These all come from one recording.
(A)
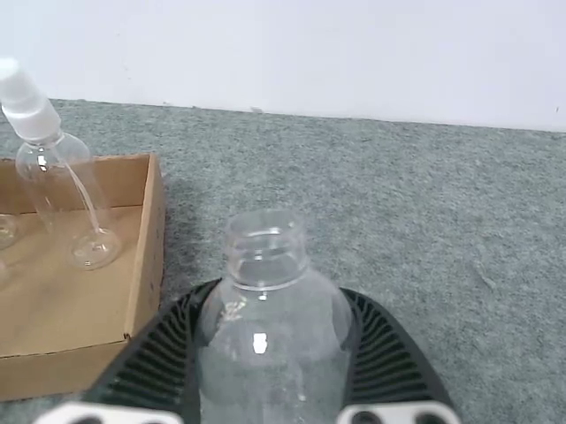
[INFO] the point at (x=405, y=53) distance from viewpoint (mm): 353
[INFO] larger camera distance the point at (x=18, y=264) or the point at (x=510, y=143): point at (x=510, y=143)
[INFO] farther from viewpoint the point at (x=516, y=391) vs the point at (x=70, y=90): point at (x=70, y=90)
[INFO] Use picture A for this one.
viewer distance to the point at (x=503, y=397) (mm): 226
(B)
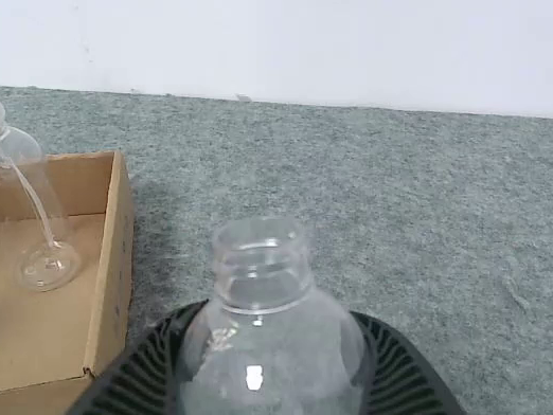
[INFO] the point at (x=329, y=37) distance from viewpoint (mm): 366
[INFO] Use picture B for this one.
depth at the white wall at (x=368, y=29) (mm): 360
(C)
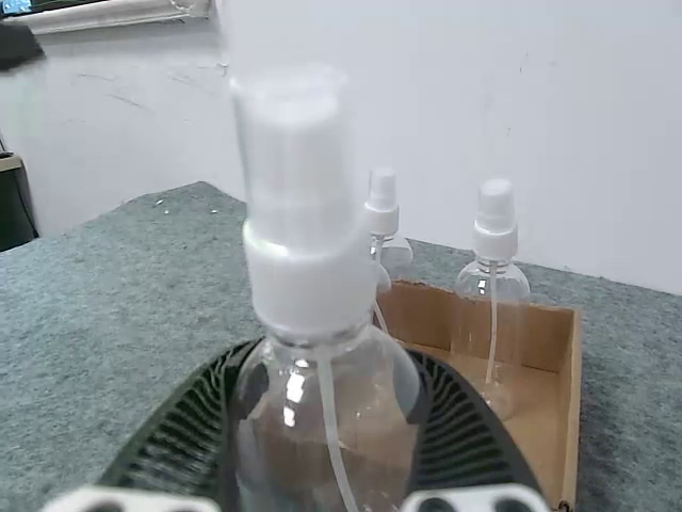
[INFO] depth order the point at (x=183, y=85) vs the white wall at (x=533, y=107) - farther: point at (x=183, y=85)
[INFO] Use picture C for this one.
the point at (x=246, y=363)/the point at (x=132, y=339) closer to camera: point at (x=246, y=363)
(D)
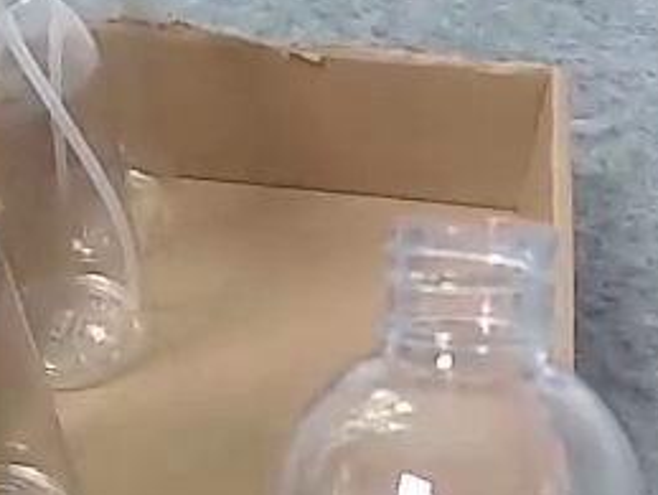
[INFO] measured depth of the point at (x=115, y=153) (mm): 258
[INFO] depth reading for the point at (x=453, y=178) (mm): 273
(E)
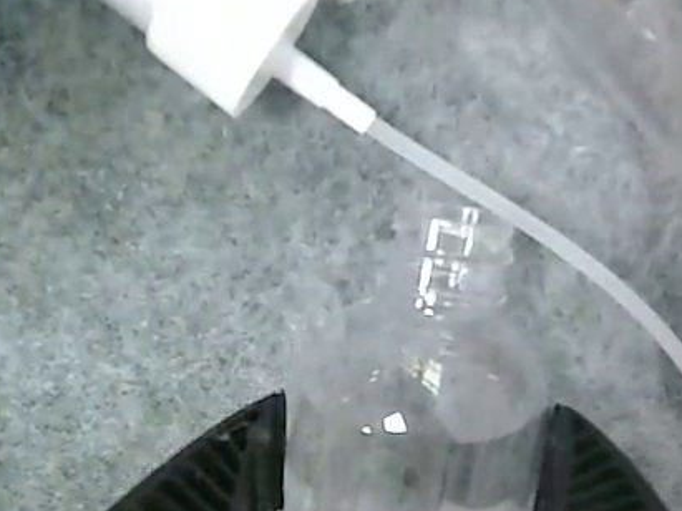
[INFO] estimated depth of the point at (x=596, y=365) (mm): 152
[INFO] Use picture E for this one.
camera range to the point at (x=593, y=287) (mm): 148
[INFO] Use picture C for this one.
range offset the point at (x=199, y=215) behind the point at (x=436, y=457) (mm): 507
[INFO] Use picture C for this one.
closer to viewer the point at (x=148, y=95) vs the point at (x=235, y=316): point at (x=235, y=316)
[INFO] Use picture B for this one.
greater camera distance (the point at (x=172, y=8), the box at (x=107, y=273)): point at (x=172, y=8)
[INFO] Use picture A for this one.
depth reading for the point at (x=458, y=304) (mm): 264
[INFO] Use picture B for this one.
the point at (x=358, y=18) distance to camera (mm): 355
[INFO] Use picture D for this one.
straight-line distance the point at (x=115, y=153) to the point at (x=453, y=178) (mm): 77
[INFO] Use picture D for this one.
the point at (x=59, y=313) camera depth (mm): 253
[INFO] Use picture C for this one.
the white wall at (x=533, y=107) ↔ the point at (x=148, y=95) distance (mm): 562
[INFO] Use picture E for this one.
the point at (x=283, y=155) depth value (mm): 142
